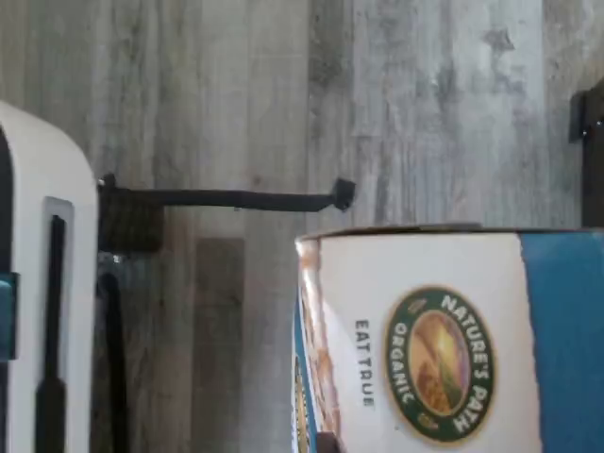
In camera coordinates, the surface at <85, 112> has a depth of 66 cm.
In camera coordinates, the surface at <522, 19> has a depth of 60 cm.
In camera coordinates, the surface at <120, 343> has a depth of 63 cm.
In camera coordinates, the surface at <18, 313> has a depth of 29 cm.
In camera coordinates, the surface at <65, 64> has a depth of 66 cm.
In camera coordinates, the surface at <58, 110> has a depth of 66 cm.
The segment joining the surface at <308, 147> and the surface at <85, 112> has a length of 26 cm.
